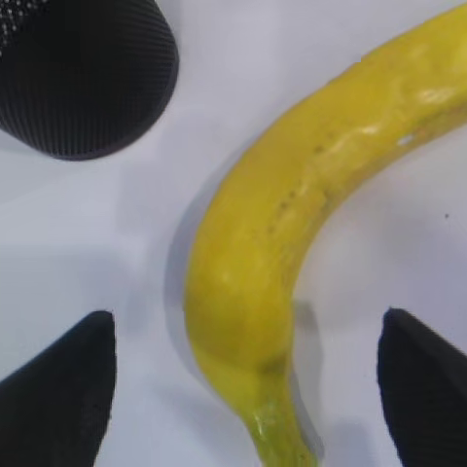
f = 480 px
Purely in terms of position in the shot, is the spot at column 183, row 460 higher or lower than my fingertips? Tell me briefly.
In the shot, the spot at column 183, row 460 appears lower than the fingertips.
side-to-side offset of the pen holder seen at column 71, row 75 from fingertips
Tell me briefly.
5.3 cm left, approximately.
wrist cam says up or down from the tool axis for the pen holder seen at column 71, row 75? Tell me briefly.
Up, in the camera frame.
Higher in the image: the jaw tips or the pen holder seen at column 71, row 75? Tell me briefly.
The pen holder seen at column 71, row 75 is higher in the image.
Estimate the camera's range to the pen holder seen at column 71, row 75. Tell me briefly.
Somewhere near 14.7 cm.
